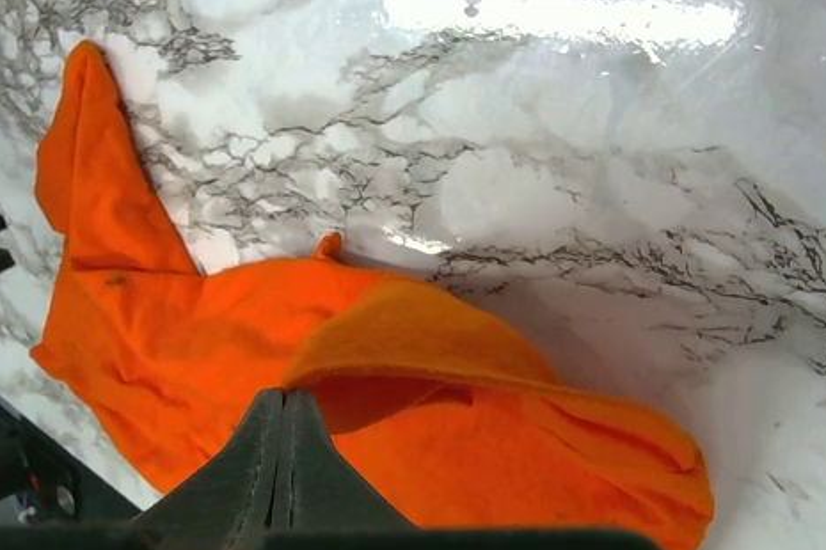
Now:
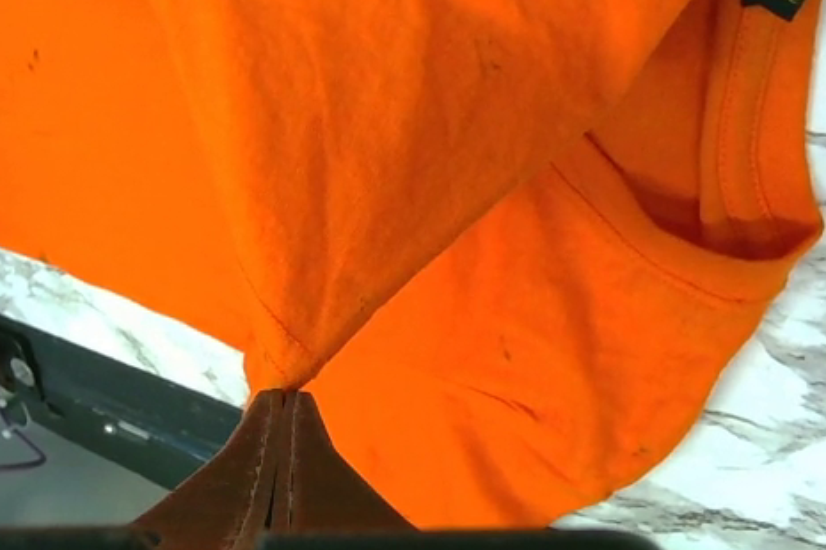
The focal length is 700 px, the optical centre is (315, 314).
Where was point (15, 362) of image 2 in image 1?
[61, 489]
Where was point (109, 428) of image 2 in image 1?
out of view
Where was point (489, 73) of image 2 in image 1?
hidden
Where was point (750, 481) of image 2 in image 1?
out of view
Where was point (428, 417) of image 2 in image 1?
out of view
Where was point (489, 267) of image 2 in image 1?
out of view
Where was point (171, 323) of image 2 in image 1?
hidden
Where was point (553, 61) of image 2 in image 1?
hidden
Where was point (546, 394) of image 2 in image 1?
out of view
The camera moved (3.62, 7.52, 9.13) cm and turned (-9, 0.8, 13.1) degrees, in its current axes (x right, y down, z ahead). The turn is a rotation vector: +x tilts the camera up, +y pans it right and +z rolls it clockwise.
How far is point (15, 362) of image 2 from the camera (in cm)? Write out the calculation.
Match in image 1: (61, 489)
Lens distortion: small
Corrected for the turn = (61, 489) rotated by (9, -0.8, -13.1) degrees = (91, 429)
Shift in x = 91 - 15 = 76 px
Pixels from centre = 91 - 315 = -224 px
Depth = (focal length · move right - pixels from centre · move ahead) / shift = (700 · 3.62 - (-224) · 9.13) / 76 = (2534 - (-2045.12)) / 76 = 4579.12 / 76 = 60.3 cm
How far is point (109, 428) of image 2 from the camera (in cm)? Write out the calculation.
Match in image 1: out of view, so can't triangulate
Depth by eye ≈ 57.1 cm
